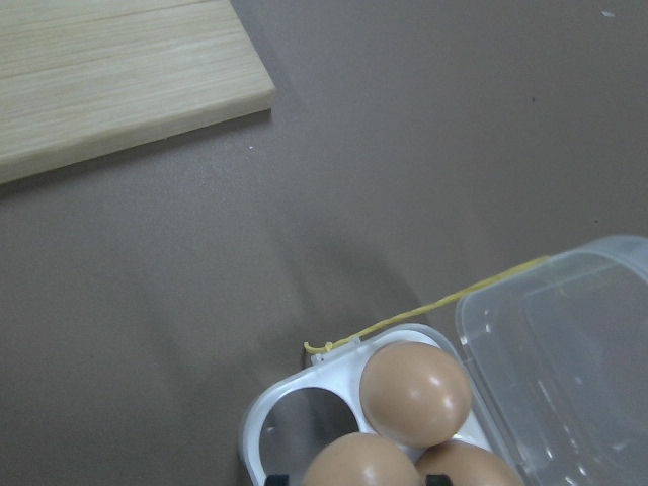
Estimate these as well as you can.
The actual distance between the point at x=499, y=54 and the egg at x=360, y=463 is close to 31cm.
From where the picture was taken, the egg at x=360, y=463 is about 15cm away.
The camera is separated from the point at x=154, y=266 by 22cm.
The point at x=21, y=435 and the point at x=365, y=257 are 17cm apart.
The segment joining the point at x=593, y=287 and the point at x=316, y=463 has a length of 12cm.
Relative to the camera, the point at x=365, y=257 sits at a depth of 25cm.
